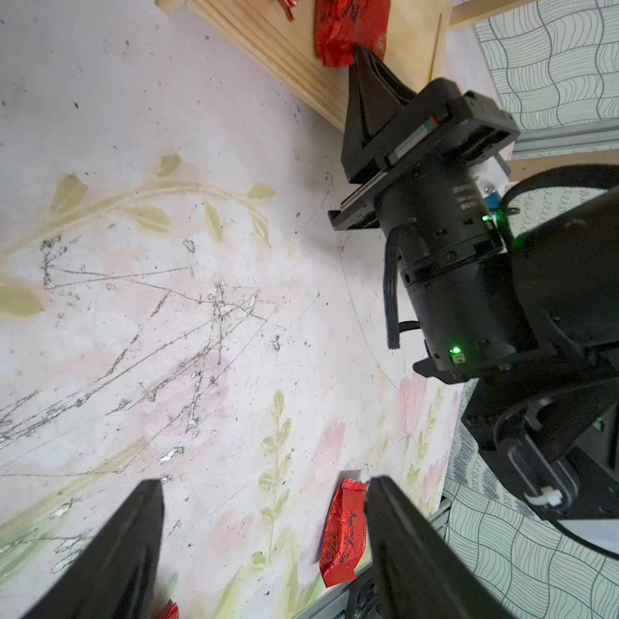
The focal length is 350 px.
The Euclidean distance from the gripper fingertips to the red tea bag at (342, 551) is 34cm.
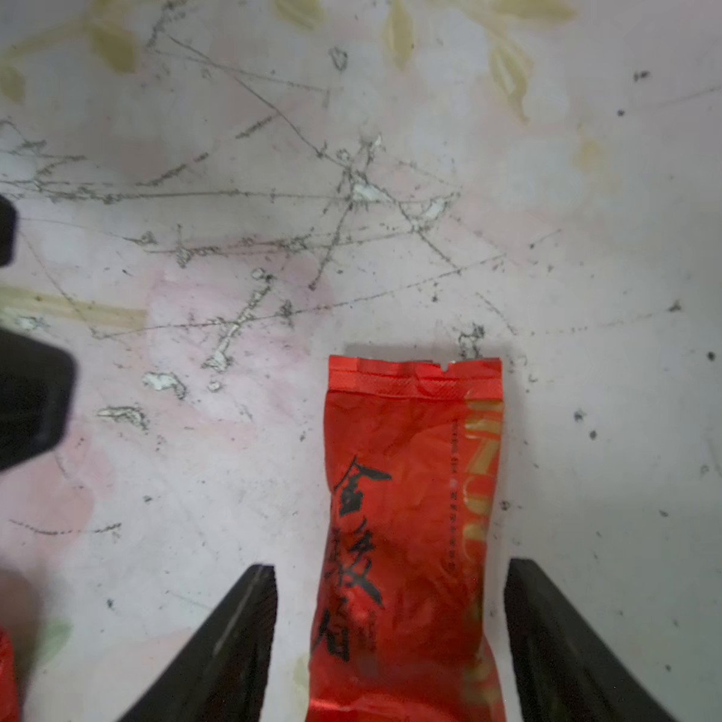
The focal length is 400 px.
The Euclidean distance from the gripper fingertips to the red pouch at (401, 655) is 2cm.
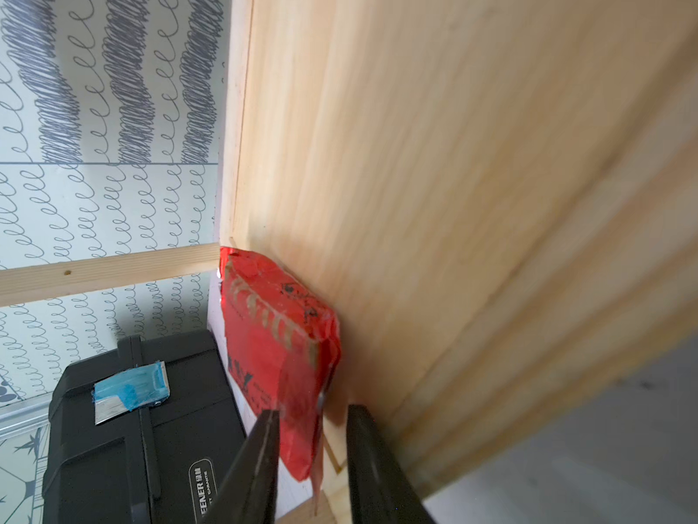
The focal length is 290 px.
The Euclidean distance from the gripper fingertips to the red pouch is 3cm.
